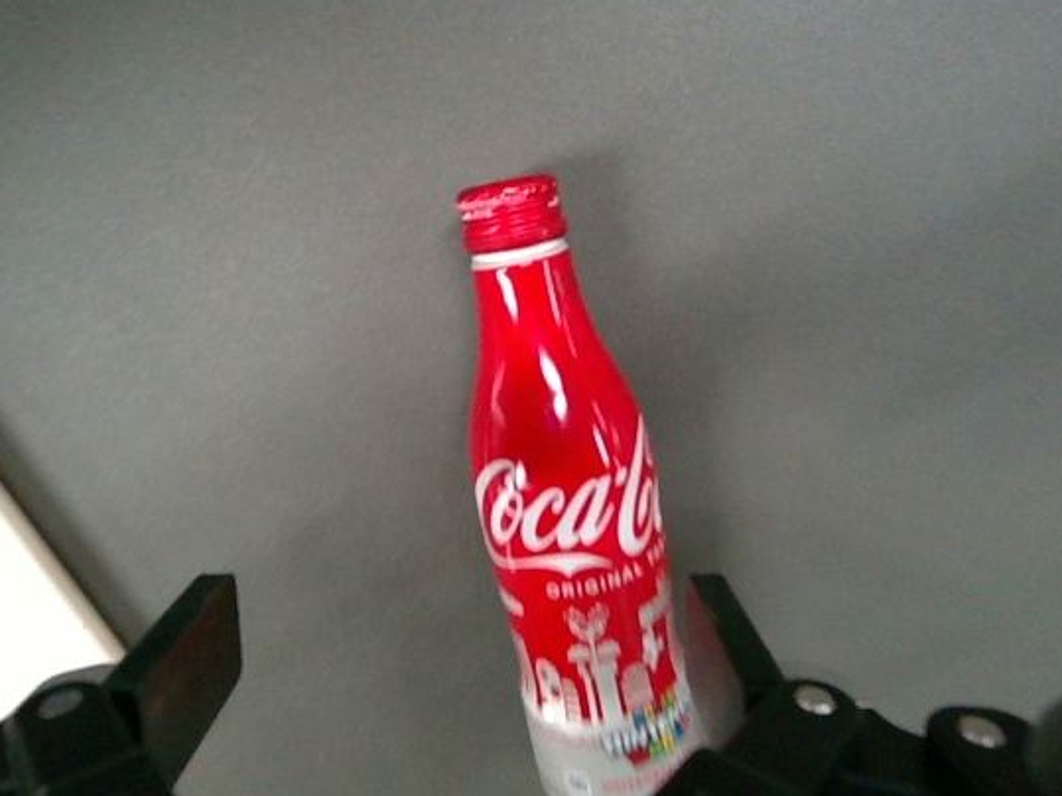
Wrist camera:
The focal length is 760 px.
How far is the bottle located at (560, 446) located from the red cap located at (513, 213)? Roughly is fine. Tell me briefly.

Estimated: 6cm.

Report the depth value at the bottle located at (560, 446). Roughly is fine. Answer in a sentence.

It's 19cm away.

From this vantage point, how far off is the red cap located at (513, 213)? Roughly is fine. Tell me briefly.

19cm.

